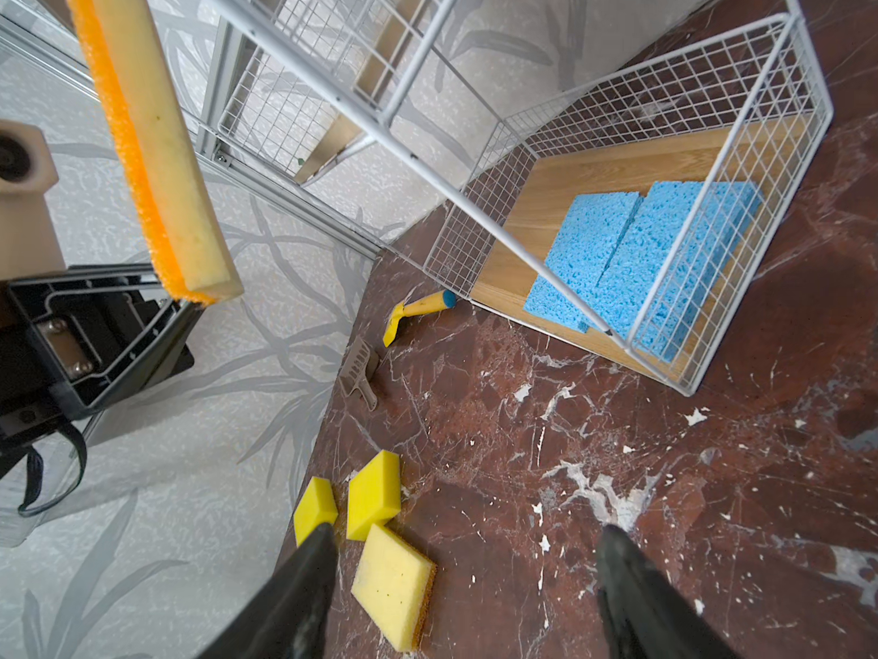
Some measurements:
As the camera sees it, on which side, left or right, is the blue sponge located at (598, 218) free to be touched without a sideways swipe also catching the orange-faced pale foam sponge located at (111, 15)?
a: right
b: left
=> a
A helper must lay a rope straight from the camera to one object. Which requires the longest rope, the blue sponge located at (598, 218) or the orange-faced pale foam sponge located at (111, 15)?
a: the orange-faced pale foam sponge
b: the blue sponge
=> b
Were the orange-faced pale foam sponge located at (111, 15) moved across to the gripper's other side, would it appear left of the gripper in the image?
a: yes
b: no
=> b
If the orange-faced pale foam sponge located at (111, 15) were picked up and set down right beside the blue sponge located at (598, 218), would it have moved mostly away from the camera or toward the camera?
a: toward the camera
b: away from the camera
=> b
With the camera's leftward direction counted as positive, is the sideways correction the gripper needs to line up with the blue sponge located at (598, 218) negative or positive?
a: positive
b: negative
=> b
